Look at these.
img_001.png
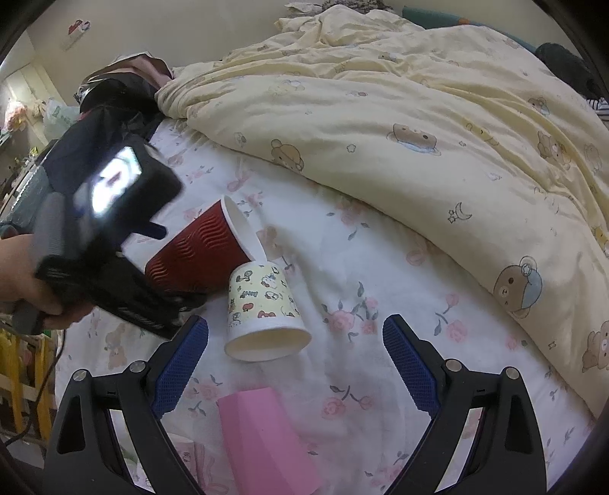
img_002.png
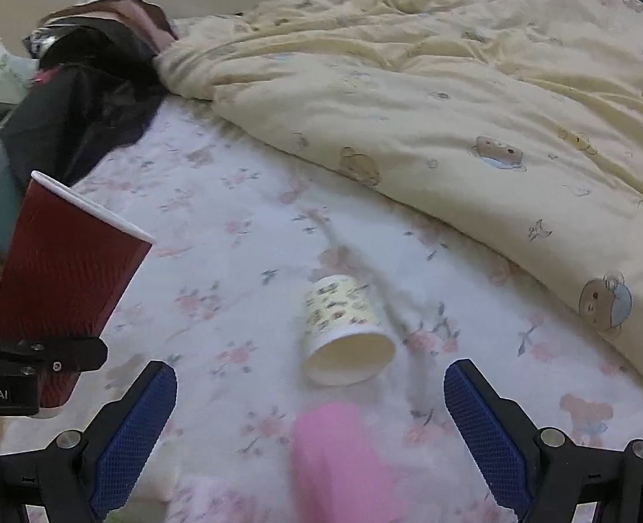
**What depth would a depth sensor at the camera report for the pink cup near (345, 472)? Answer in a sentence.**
The depth of the pink cup near (345, 472) is 19.7 centimeters.

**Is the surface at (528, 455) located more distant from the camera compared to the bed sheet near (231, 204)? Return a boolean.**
false

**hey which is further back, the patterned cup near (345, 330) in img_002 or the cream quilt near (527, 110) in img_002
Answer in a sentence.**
As for the patterned cup near (345, 330) in img_002 and the cream quilt near (527, 110) in img_002, the farther away is the cream quilt.

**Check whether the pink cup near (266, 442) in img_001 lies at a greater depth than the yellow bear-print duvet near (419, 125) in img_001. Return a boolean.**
false

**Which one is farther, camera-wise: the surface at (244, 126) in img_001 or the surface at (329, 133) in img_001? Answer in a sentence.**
Between the surface at (329, 133) in img_001 and the surface at (244, 126) in img_001, the one that lies farther from the camera is the surface at (244, 126) in img_001.

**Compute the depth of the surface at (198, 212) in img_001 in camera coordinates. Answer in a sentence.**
The estimated depth of the surface at (198, 212) in img_001 from the camera is 32.0 centimeters.

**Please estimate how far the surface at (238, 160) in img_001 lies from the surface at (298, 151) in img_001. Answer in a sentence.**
distance from the surface at (238, 160) in img_001 to the surface at (298, 151) in img_001 is roughly 14.6 centimeters

